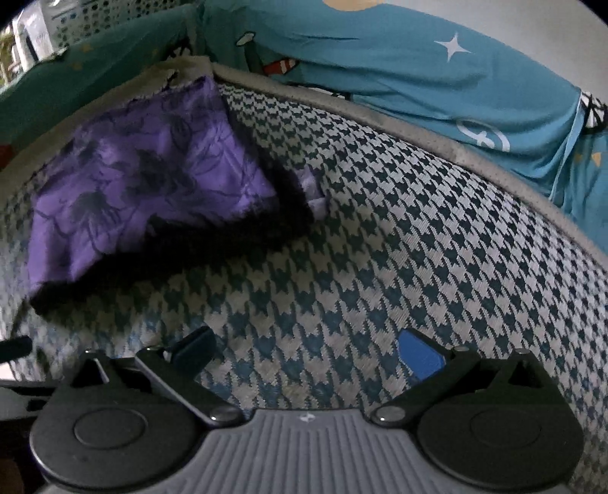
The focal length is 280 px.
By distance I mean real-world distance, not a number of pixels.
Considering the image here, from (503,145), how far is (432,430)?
355 mm

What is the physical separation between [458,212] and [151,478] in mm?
292

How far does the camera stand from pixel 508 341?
0.579 ft

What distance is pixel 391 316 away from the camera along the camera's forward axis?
19.4cm

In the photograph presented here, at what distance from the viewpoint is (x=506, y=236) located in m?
0.233

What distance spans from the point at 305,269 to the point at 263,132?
195 millimetres

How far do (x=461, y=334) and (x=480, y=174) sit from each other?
21.6 centimetres

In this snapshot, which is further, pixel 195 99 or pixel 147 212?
pixel 195 99

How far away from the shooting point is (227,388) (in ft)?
0.532

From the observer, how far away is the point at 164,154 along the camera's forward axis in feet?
0.751

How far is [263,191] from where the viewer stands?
20.2 centimetres

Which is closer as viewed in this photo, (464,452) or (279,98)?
(464,452)

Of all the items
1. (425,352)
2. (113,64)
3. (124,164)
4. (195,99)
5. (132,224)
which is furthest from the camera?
(113,64)

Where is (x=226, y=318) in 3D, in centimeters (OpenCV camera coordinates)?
(-5.6, 4.0, 18.9)

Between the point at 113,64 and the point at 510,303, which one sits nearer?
the point at 510,303

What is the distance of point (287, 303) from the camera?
7.85 inches

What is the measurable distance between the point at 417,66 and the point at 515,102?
0.135 m

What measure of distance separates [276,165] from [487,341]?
224mm

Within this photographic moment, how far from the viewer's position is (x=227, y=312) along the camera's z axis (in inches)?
7.57

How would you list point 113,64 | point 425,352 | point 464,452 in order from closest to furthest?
point 464,452, point 425,352, point 113,64

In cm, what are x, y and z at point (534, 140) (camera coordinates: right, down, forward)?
(27.8, -14.8, 23.6)

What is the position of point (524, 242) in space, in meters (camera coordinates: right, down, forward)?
(0.226, -0.020, 0.230)

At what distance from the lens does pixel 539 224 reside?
0.810ft
